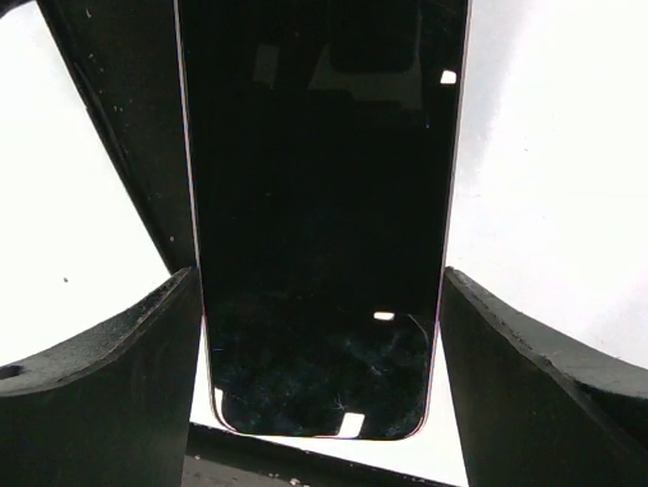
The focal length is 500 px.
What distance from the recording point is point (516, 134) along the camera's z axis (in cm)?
19.6

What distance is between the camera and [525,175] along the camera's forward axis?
7.94 inches

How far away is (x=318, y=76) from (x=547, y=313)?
0.161 metres

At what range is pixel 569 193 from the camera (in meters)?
0.202

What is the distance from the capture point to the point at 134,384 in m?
0.087

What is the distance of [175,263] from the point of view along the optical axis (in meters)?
0.236

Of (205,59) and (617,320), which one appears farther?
(617,320)

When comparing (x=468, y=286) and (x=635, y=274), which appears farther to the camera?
(x=635, y=274)

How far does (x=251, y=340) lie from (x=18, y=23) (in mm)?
169

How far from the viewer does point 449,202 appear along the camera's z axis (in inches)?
5.32

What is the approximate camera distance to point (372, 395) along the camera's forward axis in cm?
16.0

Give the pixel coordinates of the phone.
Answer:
(322, 145)

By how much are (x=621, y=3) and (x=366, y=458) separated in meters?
0.239

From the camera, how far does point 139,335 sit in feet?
0.307

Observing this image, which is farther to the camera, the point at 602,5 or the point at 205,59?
the point at 602,5

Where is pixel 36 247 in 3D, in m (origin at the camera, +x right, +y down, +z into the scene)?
(-0.142, 0.002, 0.246)

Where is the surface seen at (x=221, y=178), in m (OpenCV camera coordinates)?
(-0.027, -0.018, 0.134)

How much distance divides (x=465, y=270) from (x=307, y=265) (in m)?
0.103
